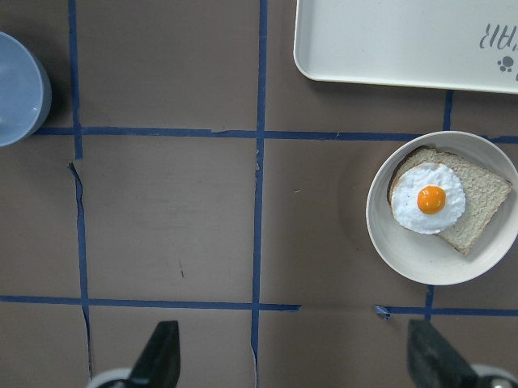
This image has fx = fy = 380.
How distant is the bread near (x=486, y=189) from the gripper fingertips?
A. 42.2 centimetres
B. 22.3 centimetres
A
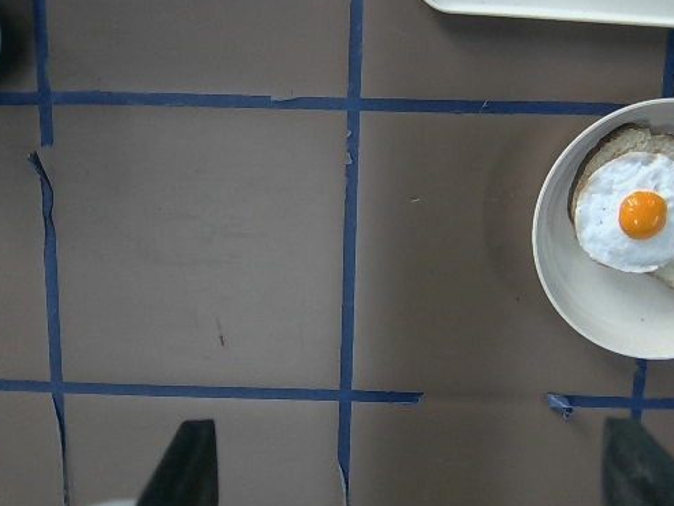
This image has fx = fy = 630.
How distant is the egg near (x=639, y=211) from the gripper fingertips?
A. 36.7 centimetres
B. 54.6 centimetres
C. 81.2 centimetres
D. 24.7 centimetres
A
